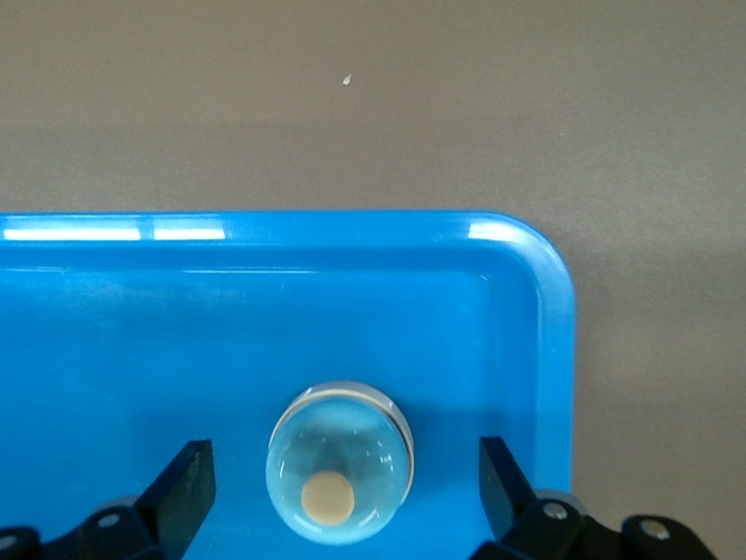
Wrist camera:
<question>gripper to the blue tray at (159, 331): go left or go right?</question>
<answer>left</answer>
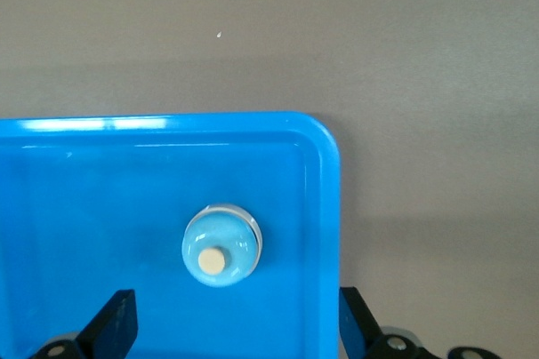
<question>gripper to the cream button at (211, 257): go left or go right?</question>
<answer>left</answer>
